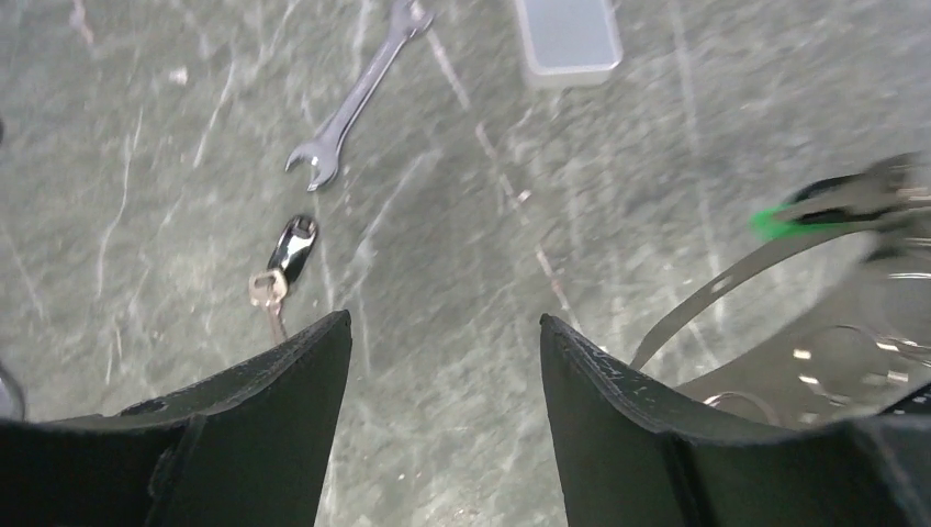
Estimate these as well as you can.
(1) If this image were spun half a turn, would the gripper appear right of the key at [266, 282]?
Solution: no
(2) Seen from the wrist camera, if the arm fetches the wrench at [318, 153] and brings it back to the gripper's starting point, is the trip out a move to the left?
Solution: yes
